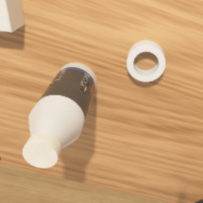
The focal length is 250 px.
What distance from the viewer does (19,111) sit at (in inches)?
15.72

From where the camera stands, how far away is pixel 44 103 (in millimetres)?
258

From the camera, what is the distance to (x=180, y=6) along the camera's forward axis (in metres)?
0.292

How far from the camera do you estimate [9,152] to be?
0.443 metres

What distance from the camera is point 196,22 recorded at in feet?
0.977

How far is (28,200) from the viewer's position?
1.709 metres

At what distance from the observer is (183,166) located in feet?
1.351

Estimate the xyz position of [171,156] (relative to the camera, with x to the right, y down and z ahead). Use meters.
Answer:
(0.115, 0.090, 0.404)

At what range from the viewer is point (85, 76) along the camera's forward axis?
325 mm

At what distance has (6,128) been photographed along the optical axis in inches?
16.44
